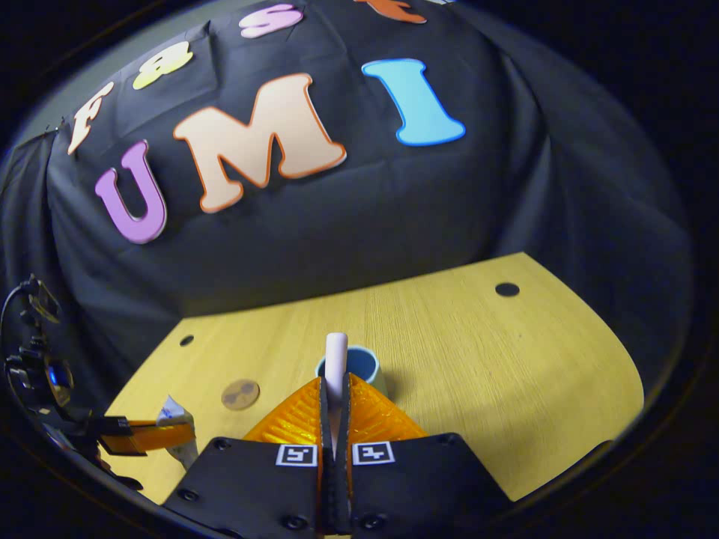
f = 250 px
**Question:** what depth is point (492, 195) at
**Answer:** 51.2 cm

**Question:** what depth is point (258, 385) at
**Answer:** 34.8 cm

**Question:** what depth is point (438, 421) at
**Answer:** 23.1 cm

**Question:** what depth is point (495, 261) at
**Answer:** 54.6 cm

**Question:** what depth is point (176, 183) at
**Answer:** 43.5 cm

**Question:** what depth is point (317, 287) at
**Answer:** 60.8 cm

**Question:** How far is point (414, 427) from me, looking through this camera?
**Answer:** 7.8 cm

